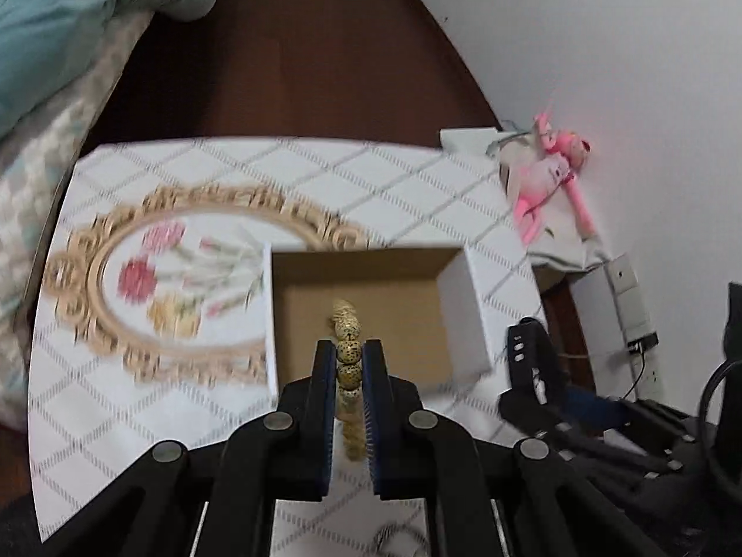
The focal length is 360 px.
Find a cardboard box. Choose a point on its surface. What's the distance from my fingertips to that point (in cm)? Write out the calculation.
Where the fingertips would meet: at (345, 349), depth ≈ 13.1 cm
Cardboard box: at (416, 301), depth ≈ 35.8 cm
Ahead = object depth − fingertip depth = 35.8 − 13.1 = 22.7 cm
Right of the fingertips ≈ 7.1 cm
Down from the fingertips ≈ 1.1 cm
Total distance = √(ahead² + right² + down²) = √(22.7² + 7.1² + 1.1²) = 23.8 cm
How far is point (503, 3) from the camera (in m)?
0.941
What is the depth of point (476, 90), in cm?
121.2
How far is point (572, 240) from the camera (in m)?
0.776
